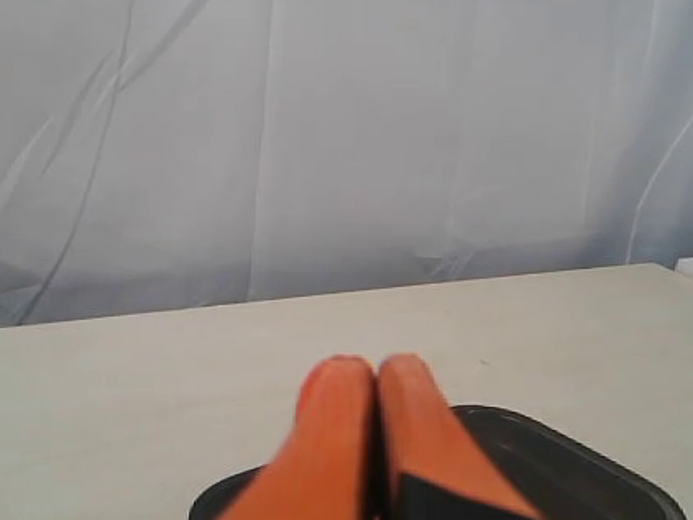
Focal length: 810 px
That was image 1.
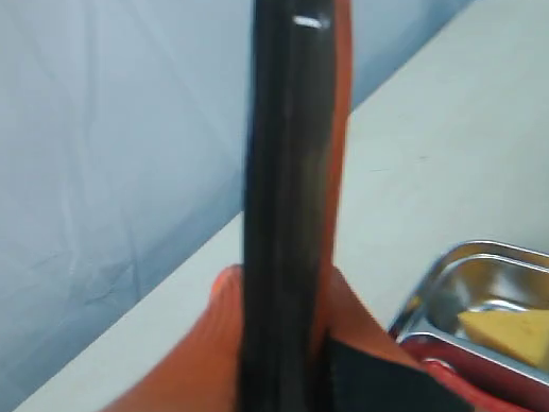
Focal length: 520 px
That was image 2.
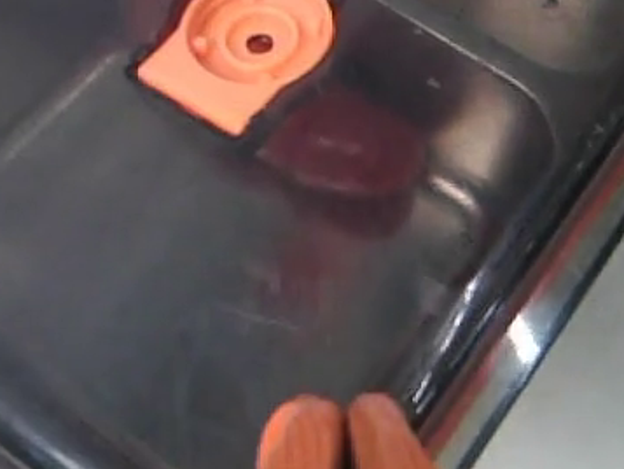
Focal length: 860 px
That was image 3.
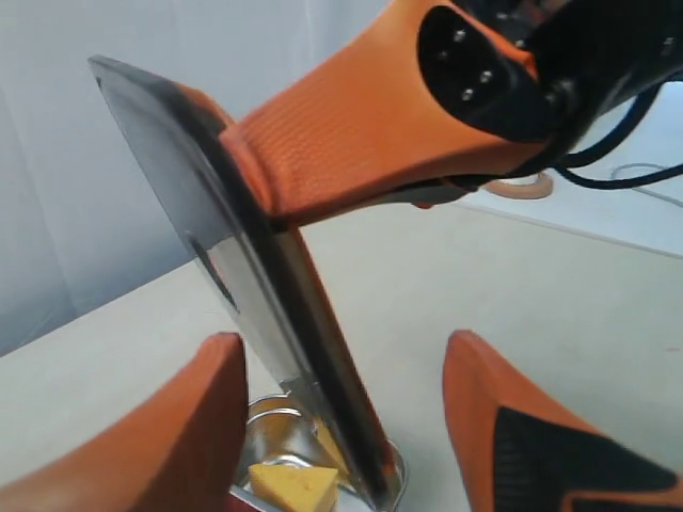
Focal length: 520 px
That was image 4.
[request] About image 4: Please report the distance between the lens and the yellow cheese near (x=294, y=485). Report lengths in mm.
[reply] 410 mm.
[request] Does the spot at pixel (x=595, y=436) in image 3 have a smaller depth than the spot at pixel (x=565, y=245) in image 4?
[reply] Yes.
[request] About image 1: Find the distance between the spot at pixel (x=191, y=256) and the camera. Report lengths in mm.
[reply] 831 mm.
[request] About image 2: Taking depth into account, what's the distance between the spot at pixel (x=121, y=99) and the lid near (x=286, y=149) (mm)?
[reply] 614 mm.
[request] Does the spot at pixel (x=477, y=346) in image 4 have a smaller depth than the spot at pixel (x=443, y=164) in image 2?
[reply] Yes.
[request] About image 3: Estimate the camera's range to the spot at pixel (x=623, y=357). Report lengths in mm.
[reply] 208 mm.
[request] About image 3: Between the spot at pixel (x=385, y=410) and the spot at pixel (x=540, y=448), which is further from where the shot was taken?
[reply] The spot at pixel (x=540, y=448).
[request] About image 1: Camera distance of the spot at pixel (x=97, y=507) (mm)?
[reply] 491 mm.
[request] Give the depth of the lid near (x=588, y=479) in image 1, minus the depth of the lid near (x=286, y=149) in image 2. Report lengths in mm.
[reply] 389 mm.
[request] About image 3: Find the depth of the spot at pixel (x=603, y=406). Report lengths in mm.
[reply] 204 mm.
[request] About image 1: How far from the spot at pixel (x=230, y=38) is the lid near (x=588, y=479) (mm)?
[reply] 507 mm.
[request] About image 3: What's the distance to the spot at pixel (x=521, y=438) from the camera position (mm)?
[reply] 202 mm.
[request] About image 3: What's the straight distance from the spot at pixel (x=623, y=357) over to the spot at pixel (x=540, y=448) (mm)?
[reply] 31 mm.
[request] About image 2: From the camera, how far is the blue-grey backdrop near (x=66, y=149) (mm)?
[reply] 622 mm.
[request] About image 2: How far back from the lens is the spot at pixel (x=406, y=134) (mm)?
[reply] 720 mm.
